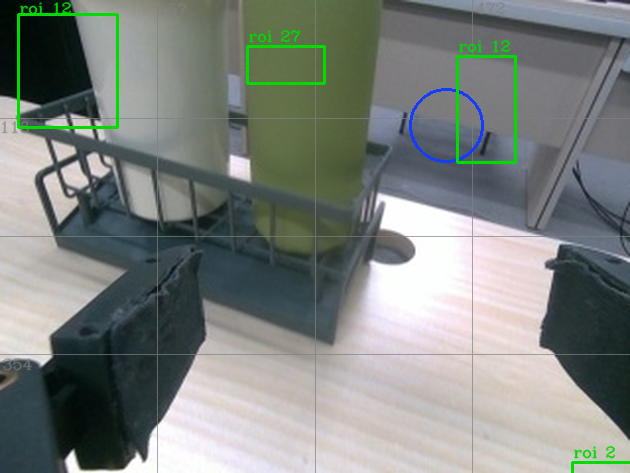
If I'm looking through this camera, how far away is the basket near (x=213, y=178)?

0.243 m

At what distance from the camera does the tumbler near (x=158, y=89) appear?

0.242 m

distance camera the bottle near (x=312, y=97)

0.211 m

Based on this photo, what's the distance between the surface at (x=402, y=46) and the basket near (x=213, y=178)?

1.339 m

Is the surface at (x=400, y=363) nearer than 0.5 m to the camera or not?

yes

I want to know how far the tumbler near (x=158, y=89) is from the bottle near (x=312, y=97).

0.092 m

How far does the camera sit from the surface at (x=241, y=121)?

0.319 m

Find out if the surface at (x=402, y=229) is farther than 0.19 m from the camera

yes

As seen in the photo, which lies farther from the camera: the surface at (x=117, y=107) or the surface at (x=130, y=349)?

the surface at (x=117, y=107)

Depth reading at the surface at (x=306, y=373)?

0.261 m

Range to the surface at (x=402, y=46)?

1.393 m

